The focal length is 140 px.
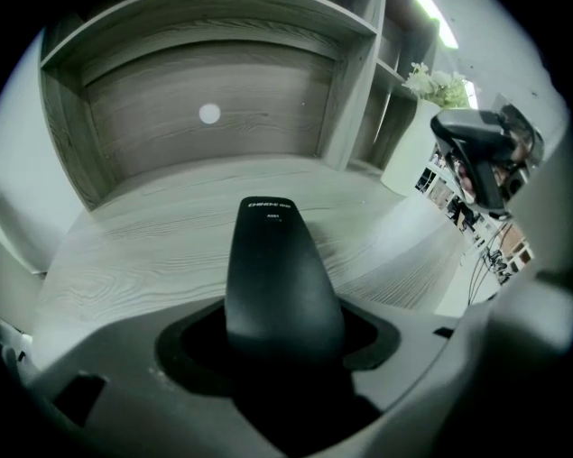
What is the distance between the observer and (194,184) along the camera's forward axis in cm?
20.9

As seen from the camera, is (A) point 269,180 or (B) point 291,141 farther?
(B) point 291,141

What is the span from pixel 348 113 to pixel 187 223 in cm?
37.5

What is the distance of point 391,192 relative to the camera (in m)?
0.28

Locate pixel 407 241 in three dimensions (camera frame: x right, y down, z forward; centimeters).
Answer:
(18.8, 1.9, 17.1)

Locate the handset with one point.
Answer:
(279, 269)

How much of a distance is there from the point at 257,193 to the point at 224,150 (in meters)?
0.21

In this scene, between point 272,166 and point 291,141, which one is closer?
point 272,166

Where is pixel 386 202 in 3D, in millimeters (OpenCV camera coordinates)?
(208, -55, 244)

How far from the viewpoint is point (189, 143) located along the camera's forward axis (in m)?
0.26

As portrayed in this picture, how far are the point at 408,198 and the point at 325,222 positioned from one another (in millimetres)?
293

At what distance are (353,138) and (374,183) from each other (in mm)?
125

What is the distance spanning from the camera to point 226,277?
11.0 centimetres

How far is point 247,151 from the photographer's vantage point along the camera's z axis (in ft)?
1.07

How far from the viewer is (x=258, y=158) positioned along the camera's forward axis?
0.32 metres

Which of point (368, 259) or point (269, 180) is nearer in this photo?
point (368, 259)

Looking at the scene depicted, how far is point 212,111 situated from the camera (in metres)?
0.23

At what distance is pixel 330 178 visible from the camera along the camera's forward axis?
0.28 m
